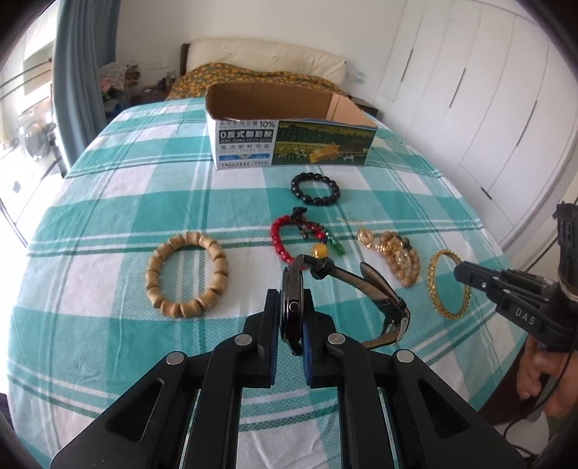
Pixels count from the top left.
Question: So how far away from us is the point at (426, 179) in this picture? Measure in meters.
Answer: 0.438 m

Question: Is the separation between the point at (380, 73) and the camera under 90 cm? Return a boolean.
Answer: False

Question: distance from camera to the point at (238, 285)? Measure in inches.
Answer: 7.9 in

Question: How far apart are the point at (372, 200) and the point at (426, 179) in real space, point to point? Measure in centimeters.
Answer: 23.3 cm

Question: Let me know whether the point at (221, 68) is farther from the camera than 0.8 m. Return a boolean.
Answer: True

